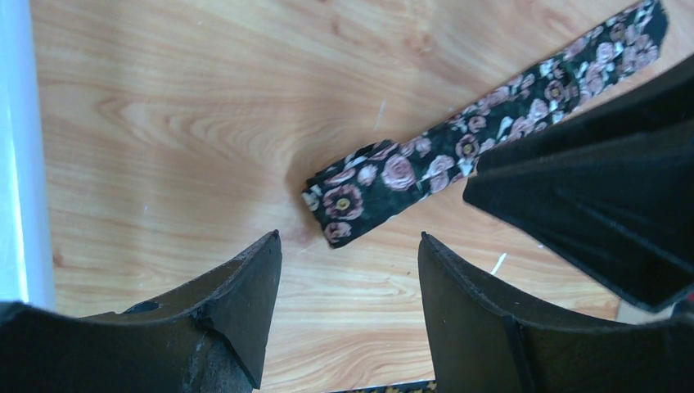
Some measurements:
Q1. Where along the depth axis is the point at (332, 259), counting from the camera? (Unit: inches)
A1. Around 10.0 in.

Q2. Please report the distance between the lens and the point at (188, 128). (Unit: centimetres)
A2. Around 19.9 cm.

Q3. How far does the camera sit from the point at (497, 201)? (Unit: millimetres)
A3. Around 145 mm.

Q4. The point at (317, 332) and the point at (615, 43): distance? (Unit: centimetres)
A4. Around 44.0 cm.

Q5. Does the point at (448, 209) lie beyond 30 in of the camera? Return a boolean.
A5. False

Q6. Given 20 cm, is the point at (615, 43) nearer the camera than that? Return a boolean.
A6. False

